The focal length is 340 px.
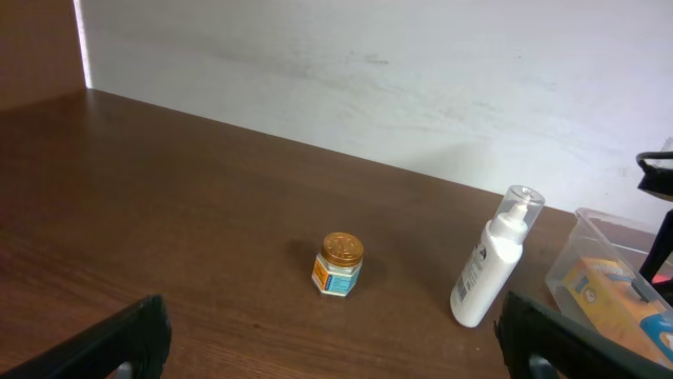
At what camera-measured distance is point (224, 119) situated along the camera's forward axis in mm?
642

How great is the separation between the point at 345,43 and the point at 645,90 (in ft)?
1.513

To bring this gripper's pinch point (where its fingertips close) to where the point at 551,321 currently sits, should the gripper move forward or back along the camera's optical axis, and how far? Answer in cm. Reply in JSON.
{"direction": "back", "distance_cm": 2.1}

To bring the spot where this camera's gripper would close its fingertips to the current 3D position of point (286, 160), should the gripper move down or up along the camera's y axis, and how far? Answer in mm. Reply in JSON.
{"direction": "up", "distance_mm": 82}

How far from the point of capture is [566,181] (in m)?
0.593

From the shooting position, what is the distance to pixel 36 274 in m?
0.280

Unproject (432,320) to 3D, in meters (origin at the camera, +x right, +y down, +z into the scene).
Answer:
(0.090, 0.124, 0.324)

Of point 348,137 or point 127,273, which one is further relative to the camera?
point 348,137

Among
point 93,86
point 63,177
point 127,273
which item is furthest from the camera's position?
point 93,86

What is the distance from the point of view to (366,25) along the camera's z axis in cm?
53.1

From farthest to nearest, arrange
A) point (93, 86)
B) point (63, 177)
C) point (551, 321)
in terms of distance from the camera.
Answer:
point (93, 86) > point (63, 177) > point (551, 321)

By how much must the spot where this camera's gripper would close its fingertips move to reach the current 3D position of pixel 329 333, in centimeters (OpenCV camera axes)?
(-0.6, 8.7, 19.3)

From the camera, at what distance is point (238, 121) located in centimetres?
64.0

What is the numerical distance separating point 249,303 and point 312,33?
1.423ft

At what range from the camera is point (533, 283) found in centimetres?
40.5

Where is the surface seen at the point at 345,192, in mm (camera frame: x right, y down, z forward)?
(11, 2, 506)

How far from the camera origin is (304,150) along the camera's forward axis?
0.612 metres

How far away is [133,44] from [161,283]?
510mm

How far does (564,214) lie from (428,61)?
1.180 feet

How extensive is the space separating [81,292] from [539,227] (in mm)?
589

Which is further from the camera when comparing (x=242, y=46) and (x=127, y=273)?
(x=242, y=46)

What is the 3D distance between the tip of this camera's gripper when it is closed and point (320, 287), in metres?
0.234

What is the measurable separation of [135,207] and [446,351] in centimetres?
35.3

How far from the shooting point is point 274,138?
0.629 meters

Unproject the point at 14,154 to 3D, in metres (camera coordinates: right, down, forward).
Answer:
(-0.407, -0.045, 0.424)

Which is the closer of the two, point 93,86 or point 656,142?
point 656,142

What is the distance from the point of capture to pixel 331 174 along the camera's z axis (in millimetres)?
549
